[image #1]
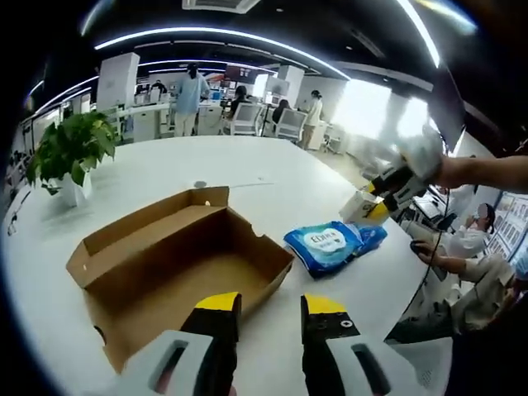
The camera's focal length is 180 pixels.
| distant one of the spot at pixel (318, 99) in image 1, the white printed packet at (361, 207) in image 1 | spot at pixel (318, 99) in image 1 |
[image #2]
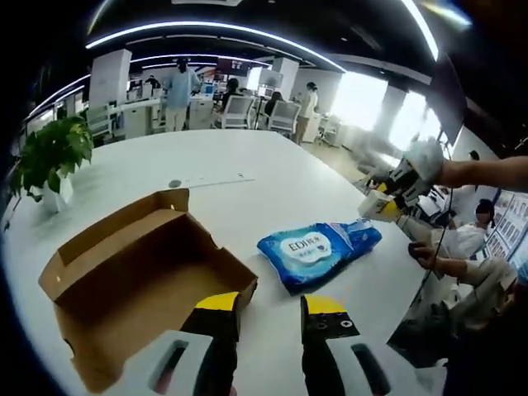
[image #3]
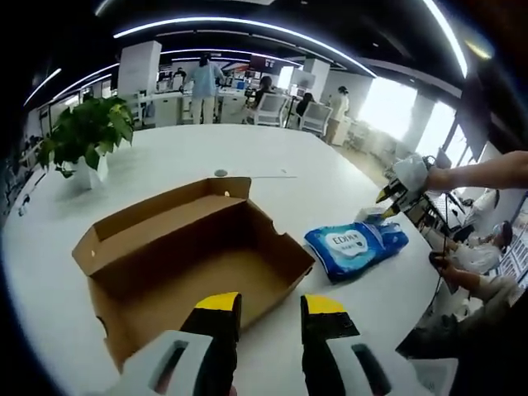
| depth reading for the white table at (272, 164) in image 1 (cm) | 76.0 |
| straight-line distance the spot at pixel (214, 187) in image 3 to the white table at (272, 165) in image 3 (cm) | 28.6 |
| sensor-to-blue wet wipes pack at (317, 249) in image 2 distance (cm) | 30.9 |
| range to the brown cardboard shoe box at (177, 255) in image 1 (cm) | 25.8 |
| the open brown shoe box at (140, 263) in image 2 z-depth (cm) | 20.9 |
